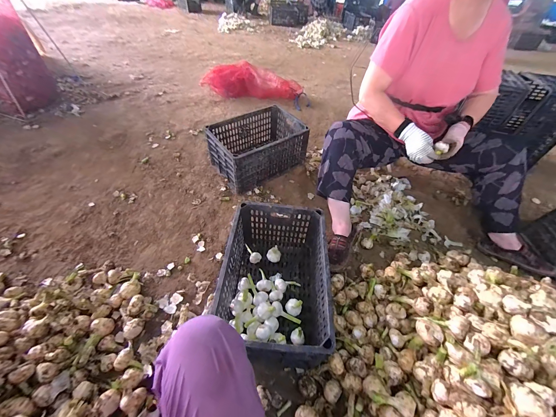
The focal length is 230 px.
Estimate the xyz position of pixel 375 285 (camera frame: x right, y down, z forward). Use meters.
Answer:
(0.329, 0.260, 0.790)

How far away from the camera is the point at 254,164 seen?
3.465 ft

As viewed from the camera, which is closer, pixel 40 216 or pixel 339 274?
pixel 339 274

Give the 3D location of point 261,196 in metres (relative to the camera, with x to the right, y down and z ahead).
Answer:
(-0.080, -0.057, 1.119)

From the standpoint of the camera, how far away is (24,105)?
1263 mm

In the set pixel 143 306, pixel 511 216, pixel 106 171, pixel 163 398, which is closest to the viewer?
pixel 163 398

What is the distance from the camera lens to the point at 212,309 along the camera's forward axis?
56.1 cm

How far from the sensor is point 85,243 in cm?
91.3

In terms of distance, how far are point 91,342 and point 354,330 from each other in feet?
2.422

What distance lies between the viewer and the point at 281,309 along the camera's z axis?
0.728m

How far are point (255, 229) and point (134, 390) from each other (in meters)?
0.560

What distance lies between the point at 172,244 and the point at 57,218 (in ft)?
1.633

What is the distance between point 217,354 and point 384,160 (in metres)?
0.933

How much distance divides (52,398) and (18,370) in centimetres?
10.4

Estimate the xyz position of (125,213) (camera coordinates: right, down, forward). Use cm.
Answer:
(-65.7, 2.3, 101.0)

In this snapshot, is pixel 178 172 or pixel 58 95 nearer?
pixel 178 172

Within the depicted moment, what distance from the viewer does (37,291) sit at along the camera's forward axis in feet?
2.342

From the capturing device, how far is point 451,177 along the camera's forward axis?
1.246 m

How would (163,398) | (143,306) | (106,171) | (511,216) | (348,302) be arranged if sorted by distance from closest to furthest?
1. (163,398)
2. (143,306)
3. (348,302)
4. (511,216)
5. (106,171)

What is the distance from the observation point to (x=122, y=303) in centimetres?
75.0

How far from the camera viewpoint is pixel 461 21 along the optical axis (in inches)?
28.34

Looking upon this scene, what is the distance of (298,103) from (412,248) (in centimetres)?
125.0

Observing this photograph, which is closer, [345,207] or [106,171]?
[345,207]
